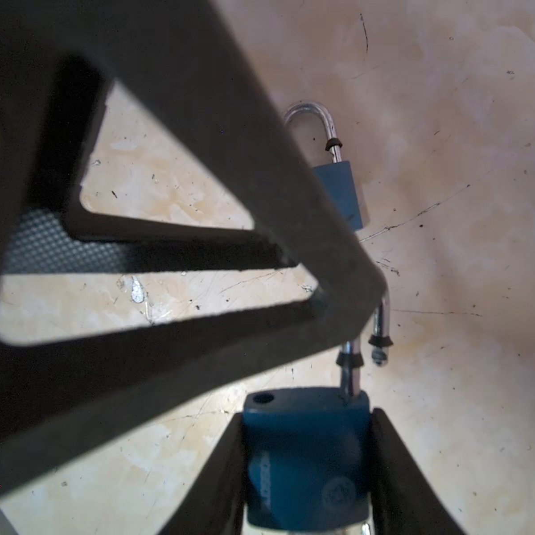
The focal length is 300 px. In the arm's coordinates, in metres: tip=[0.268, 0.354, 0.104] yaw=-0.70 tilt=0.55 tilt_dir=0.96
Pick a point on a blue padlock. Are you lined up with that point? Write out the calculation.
Blue padlock: pixel (305, 428)
Spot straight below the gripper: (299, 432)
Gap right in the picture ≈ 0.002 m
Gap up in the picture ≈ 0.007 m
Picture right, in the arm's axes = (cos(yaw), sin(yaw)) = (cos(-0.70), sin(-0.70)) = (0.765, -0.644)
Picture up, in the arm's axes = (-sin(yaw), cos(yaw)) = (0.644, 0.765)
Move = gap right × picture right + gap up × picture up = 0.002 × (0.765, -0.644) + 0.007 × (0.644, 0.765) = (0.006, 0.004) m
Goal = tip + move = (0.268, 0.354) + (0.006, 0.004) = (0.274, 0.358) m
Length of the move = √(0.006² + 0.004²) = 0.007 m
Lined up (within 0.02 m)? 0.007 < 0.02, so yes
